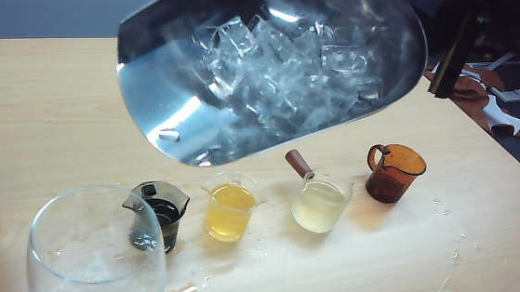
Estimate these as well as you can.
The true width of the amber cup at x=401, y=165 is 7.9 cm.
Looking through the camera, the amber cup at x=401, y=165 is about 55.0 cm away.
